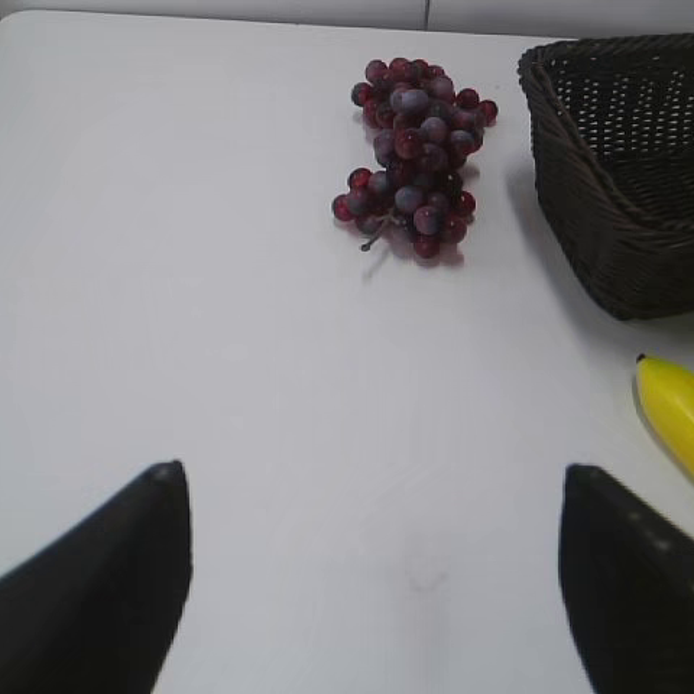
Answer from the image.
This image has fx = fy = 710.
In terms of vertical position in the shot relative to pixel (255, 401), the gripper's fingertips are further down.
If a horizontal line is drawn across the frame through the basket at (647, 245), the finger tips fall below it.
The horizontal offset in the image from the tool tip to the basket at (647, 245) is 14 cm to the right.
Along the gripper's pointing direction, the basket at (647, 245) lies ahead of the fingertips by 24 cm.
